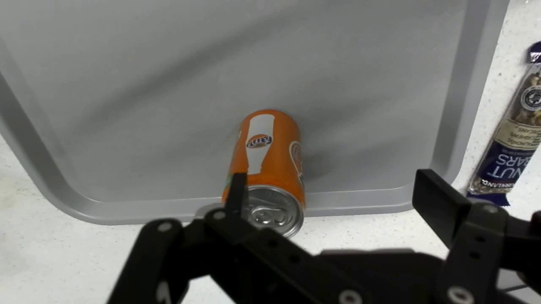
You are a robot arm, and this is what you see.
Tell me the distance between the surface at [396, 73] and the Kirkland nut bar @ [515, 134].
They're about 11.9 centimetres apart.
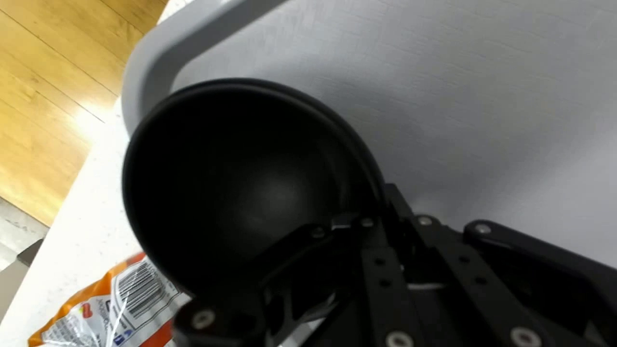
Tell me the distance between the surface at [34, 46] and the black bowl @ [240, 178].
They're about 131.2 centimetres apart.
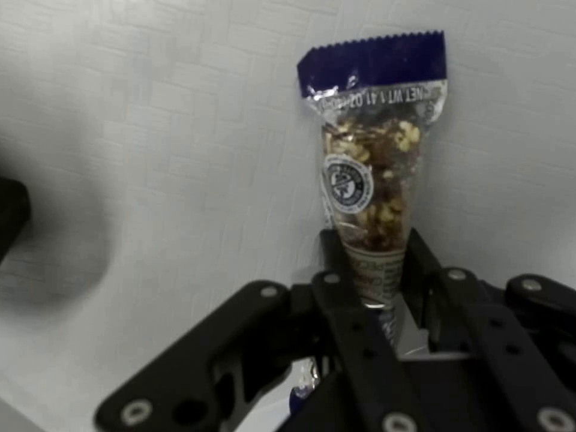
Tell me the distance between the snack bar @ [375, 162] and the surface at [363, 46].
They're about 3.4 centimetres apart.
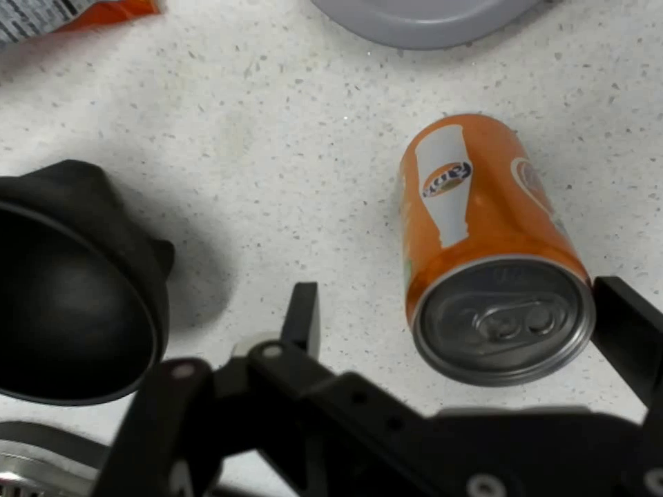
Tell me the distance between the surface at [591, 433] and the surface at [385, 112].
They're about 16.4 centimetres apart.
